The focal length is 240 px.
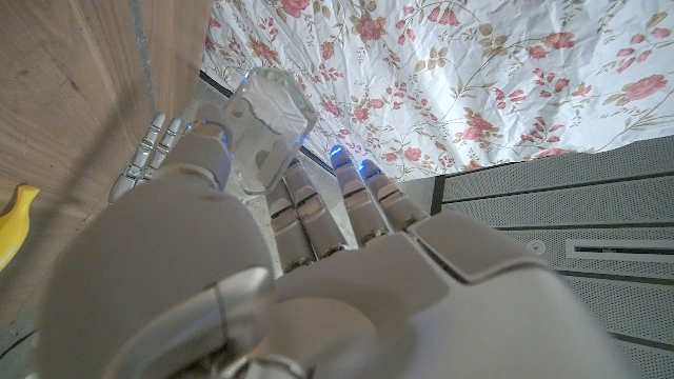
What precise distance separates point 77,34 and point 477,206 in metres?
1.658

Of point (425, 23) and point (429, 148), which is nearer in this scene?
point (425, 23)

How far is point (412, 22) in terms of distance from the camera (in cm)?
44.8

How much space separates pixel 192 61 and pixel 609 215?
1.684 meters

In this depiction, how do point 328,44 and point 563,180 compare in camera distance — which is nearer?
point 328,44

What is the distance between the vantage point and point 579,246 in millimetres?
1053

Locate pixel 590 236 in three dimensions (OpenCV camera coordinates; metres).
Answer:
(1.141, 0.168, 1.042)

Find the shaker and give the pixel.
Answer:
[264, 128]

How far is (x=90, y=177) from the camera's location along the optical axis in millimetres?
445

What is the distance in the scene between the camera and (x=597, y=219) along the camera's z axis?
3.432 ft

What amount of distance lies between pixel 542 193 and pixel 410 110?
42.01 inches

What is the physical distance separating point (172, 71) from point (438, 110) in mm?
647

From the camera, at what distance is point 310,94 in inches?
28.62

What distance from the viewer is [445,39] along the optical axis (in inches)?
17.92

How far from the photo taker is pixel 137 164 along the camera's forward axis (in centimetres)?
39.1

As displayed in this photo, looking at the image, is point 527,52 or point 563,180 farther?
point 563,180

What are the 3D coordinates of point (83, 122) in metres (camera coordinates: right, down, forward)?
(-0.352, -0.094, 0.335)

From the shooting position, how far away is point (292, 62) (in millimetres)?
641
